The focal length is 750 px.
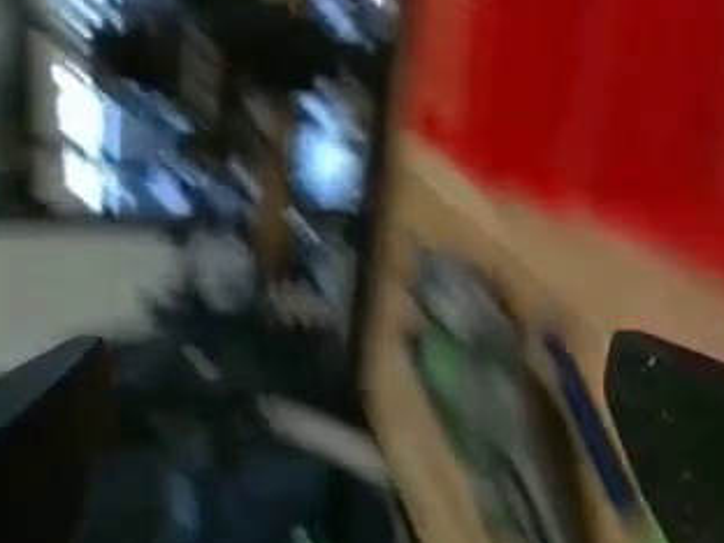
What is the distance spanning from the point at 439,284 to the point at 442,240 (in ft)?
0.109

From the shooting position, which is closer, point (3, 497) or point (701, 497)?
point (3, 497)

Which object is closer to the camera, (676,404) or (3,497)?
(3,497)

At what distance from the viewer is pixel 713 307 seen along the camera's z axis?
293 mm

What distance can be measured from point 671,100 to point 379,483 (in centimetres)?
52.7

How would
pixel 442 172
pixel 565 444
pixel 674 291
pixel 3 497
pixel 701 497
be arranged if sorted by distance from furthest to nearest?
pixel 442 172 > pixel 565 444 > pixel 674 291 > pixel 701 497 > pixel 3 497

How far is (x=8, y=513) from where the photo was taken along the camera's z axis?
0.075 meters

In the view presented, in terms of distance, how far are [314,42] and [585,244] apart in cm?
39.5

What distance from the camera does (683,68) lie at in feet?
0.920

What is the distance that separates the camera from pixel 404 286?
657 millimetres

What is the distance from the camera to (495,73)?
1.267 feet

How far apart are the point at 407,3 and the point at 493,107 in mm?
299

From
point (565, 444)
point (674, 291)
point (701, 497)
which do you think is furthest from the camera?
point (565, 444)

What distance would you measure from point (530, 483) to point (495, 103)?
191 mm

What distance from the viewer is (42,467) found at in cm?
8.3

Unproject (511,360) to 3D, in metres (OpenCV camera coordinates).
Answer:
(0.082, 0.049, 0.428)

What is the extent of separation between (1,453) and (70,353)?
24 mm

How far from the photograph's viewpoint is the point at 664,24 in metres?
0.274

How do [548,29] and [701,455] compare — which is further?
[548,29]

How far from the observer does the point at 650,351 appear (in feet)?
0.359

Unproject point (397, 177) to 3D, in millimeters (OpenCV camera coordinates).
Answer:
(31, -85, 683)

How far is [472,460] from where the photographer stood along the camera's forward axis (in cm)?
47.6

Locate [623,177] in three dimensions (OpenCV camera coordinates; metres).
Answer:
(0.096, -0.035, 0.288)
